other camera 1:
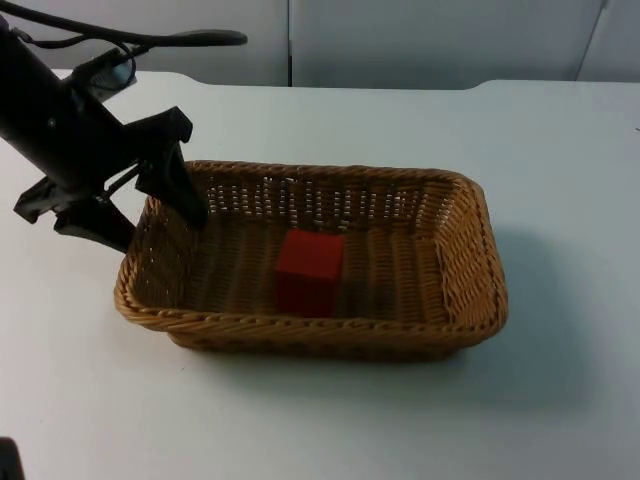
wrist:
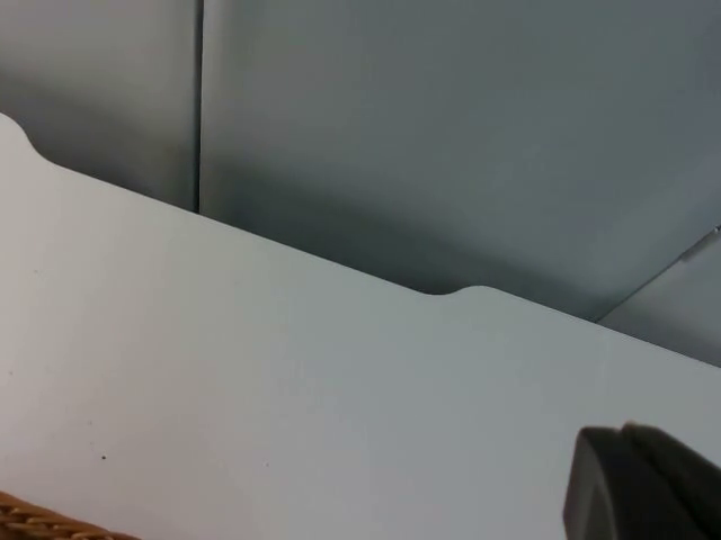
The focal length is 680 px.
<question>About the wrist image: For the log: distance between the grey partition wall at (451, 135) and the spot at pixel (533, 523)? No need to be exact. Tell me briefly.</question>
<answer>Around 297 millimetres, point to point.</answer>
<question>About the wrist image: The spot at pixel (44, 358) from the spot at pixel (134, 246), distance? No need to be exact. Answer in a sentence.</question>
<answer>My estimate is 110 millimetres.</answer>
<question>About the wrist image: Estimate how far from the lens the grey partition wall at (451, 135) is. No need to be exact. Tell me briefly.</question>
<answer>505 millimetres.</answer>
